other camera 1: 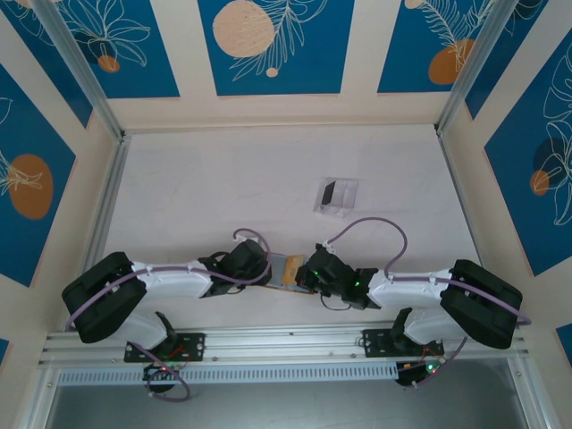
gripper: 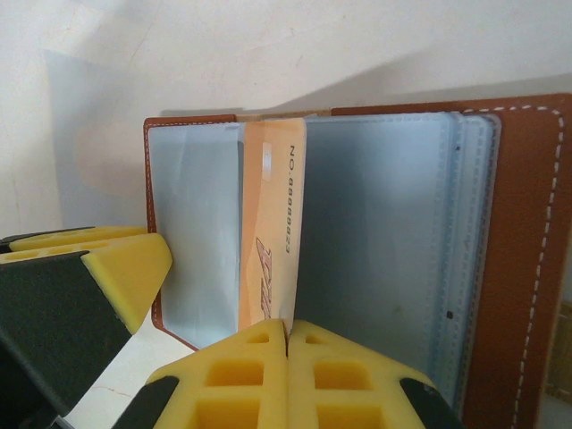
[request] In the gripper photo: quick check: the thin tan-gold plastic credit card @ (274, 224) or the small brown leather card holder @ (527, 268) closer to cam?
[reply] The small brown leather card holder
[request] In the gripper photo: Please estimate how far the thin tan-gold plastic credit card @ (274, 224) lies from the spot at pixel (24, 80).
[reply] 33.8 centimeters
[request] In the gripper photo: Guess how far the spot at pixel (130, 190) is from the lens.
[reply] 19.6 centimeters
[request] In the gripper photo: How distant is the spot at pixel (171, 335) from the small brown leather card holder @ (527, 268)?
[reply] 15.0 centimeters
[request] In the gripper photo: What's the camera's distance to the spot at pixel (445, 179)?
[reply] 7.9 centimeters
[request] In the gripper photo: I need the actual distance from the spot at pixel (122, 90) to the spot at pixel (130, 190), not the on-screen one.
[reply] 5.5 centimeters
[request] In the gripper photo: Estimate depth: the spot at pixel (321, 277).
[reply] 10.5 centimeters
